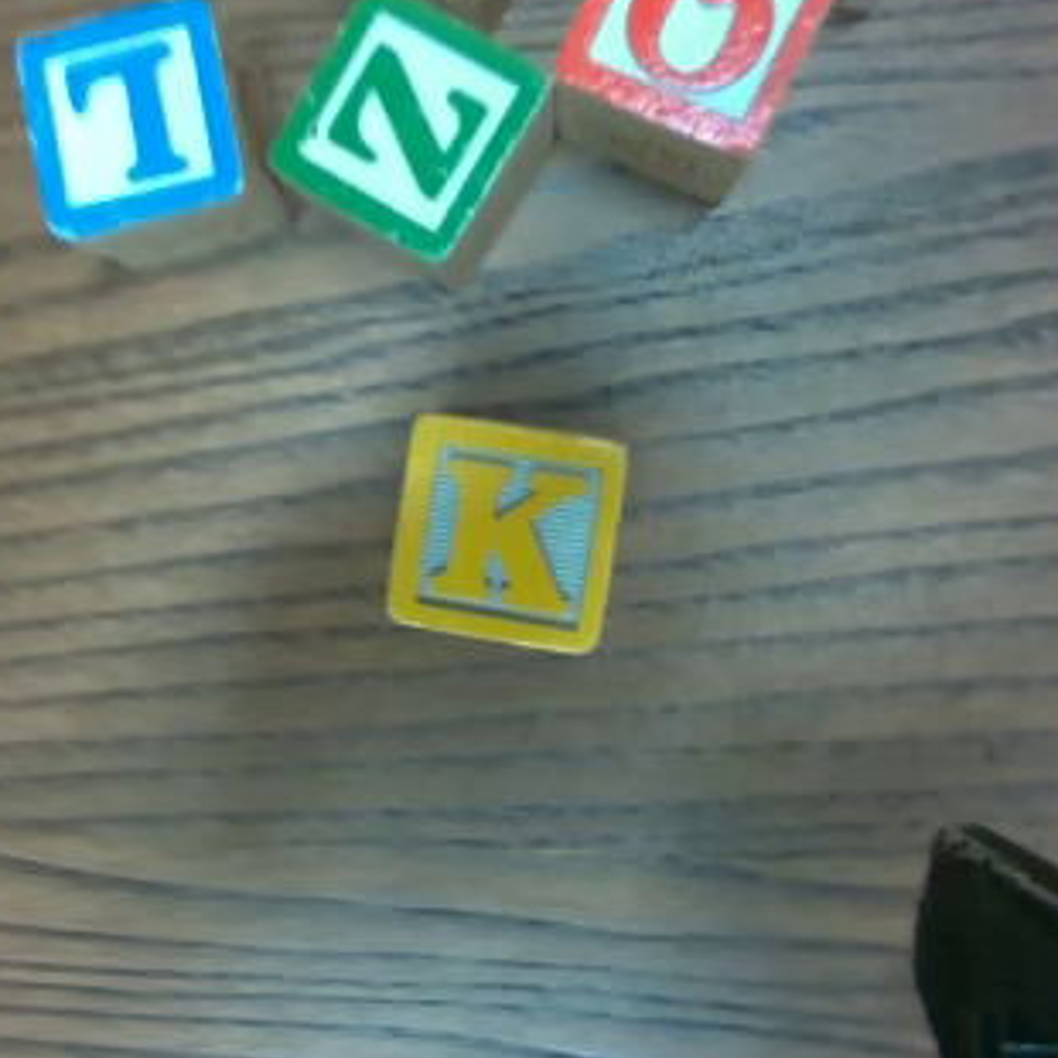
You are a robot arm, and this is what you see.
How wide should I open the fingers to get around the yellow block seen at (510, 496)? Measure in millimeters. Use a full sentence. The breadth of the yellow block seen at (510, 496) is about 29 millimeters.
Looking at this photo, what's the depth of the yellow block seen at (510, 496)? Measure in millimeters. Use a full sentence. The yellow block seen at (510, 496) has a depth from the camera of 152 millimeters.
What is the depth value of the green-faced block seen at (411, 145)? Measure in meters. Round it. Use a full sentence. The green-faced block seen at (411, 145) has a depth from the camera of 0.15 meters.
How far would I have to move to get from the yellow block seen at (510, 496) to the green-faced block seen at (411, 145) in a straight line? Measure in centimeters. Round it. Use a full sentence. The green-faced block seen at (411, 145) lies at a distance from the yellow block seen at (510, 496) of about 5 centimeters.
